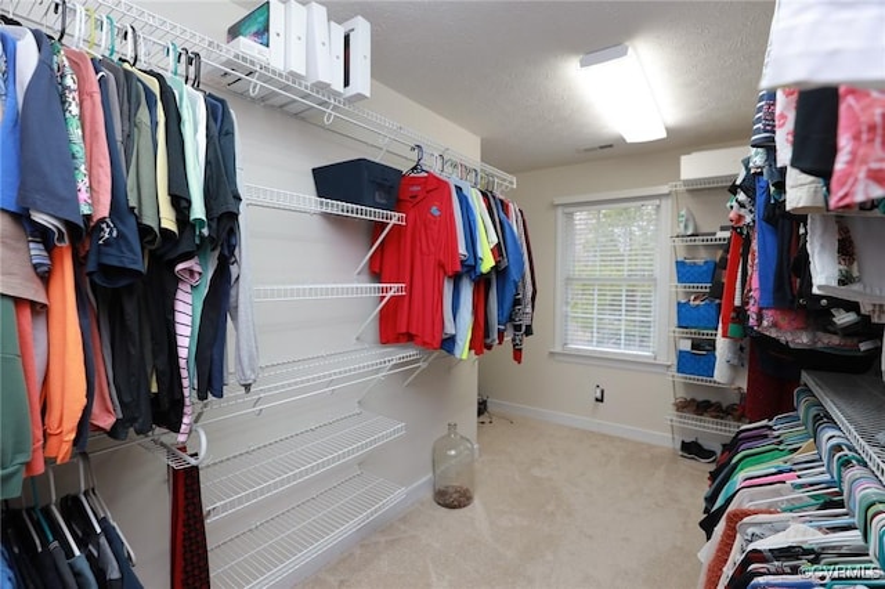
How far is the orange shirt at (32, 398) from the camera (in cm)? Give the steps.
Opposite edges: (25, 300), (35, 476)
True size ≈ 33.9 cm
Apparent size = √((35 - 25)² + (476 - 300)²) = 176 px
Focal length ≈ 440 px
Distance from the camera = focal length · true size / apparent size = 440 · 33.9 / 176 = 84.8 cm
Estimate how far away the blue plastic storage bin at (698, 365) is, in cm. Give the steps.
Opposite edges: (676, 363), (715, 363)
True size ≈ 28.7 cm
Apparent size = 715 - 676 = 39 px
Distance from the camera = focal length · true size / apparent size = 440 · 28.7 / 39 = 323.8 cm
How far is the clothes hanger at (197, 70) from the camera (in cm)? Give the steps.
Opposite edges: (197, 52), (197, 88)
True size ≈ 10.6 cm
Apparent size = 88 - 52 = 36 px
Distance from the camera = focal length · true size / apparent size = 440 · 10.6 / 36 = 129.6 cm
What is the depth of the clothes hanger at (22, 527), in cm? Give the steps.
Opposite edges: (21, 507), (20, 553)
True size ≈ 10.8 cm
Apparent size = √((21 - 20)² + (553 - 507)²) = 46 px
Distance from the camera = focal length · true size / apparent size = 440 · 10.8 / 46 = 103.3 cm
